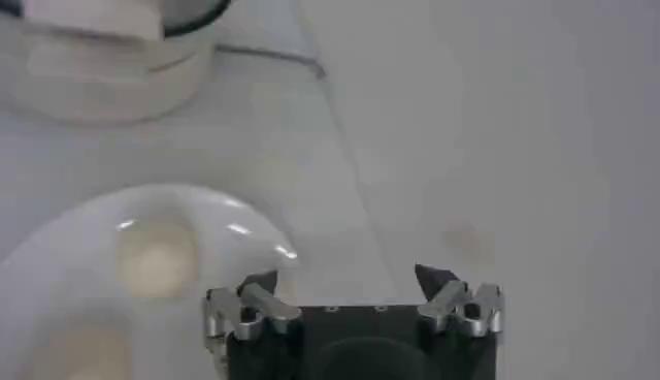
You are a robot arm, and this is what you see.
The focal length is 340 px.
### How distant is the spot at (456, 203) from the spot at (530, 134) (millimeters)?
Approximately 118 mm.

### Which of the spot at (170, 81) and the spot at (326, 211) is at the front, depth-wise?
That's the spot at (170, 81).

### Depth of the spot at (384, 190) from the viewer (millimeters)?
Its depth is about 519 mm.

